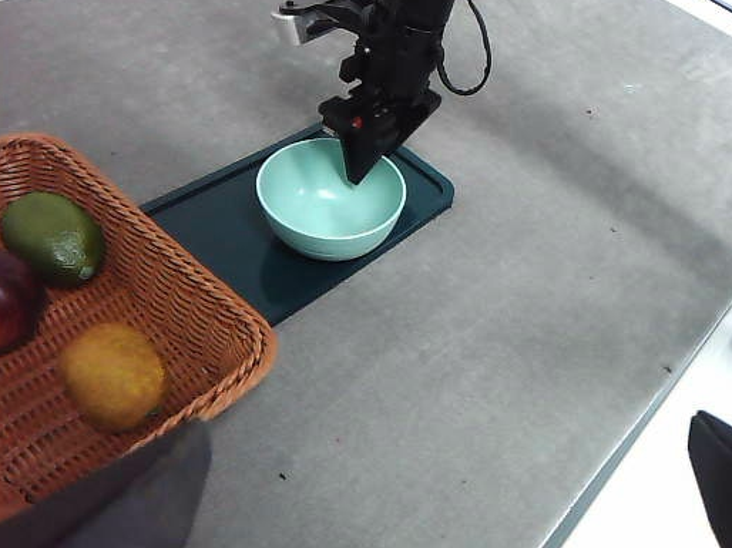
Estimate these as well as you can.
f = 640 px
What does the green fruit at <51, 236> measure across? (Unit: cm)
I'd put it at 5cm.
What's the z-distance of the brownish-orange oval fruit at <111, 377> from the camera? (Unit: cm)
The brownish-orange oval fruit at <111, 377> sits about 39cm away.
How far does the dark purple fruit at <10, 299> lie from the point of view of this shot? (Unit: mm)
The depth is 412mm.
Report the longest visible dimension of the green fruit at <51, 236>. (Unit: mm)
Looks like 76mm.
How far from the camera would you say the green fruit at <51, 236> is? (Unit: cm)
44cm, roughly.
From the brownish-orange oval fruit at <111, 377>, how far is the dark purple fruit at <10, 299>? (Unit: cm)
Somewhere around 9cm.
